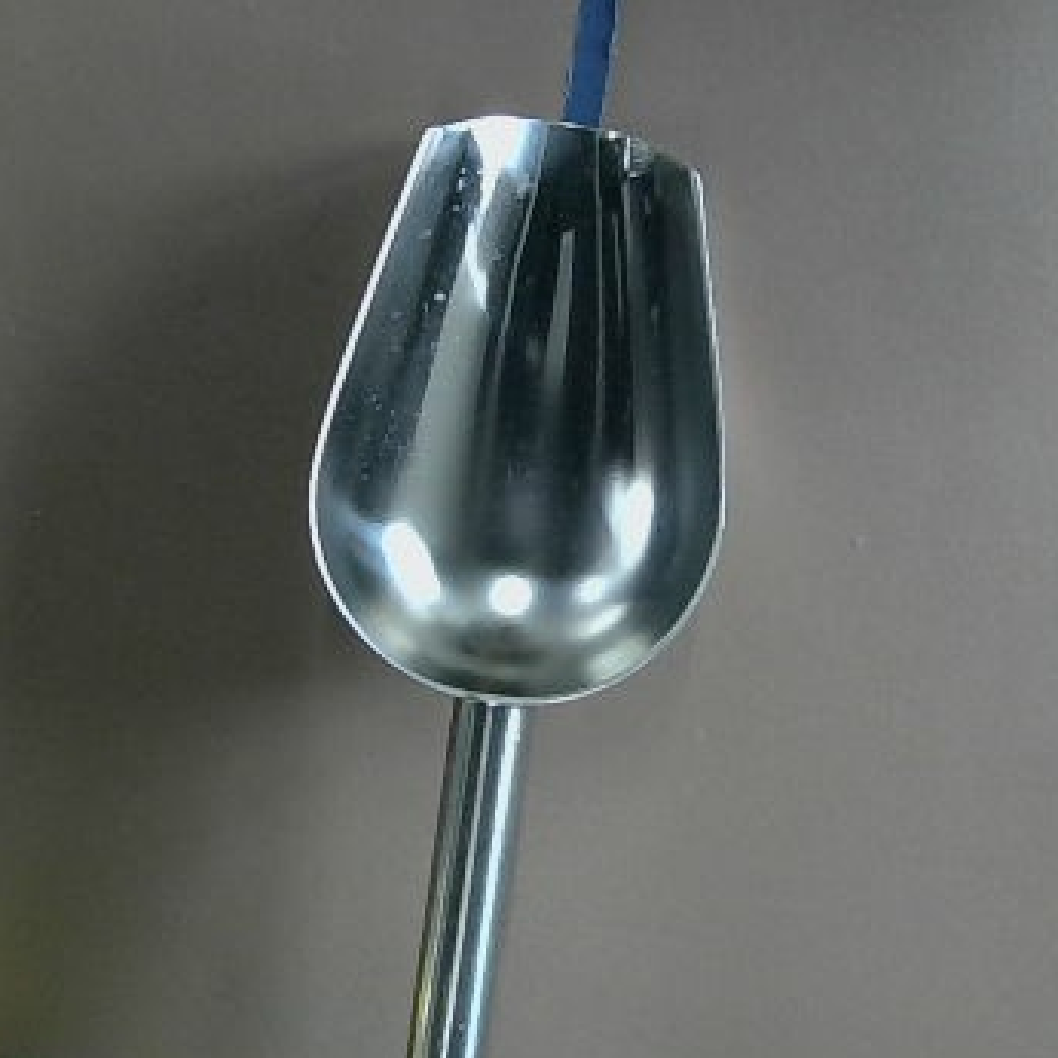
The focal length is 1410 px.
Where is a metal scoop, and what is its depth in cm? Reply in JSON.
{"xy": [515, 484], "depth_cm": 34.5}
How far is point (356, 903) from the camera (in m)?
0.383
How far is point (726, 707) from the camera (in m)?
0.380
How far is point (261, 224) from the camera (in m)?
0.375
